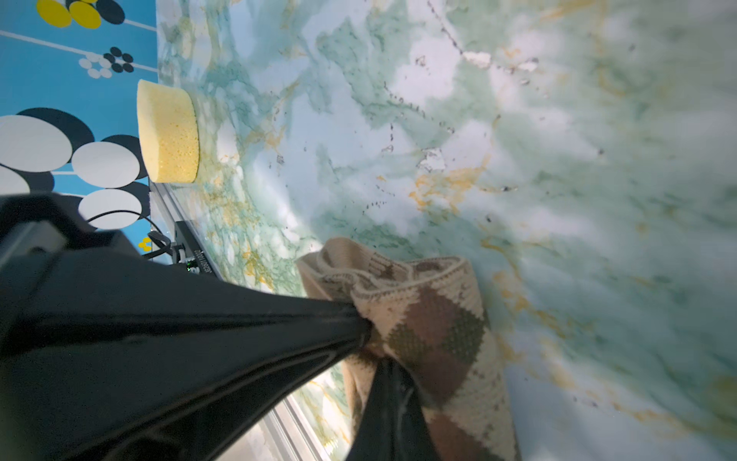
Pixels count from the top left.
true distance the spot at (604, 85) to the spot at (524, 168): 2.7 centimeters
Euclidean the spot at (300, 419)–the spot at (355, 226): 16.5 centimeters
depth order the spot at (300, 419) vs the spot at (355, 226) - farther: the spot at (300, 419)
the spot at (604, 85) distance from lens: 6.9 centimeters
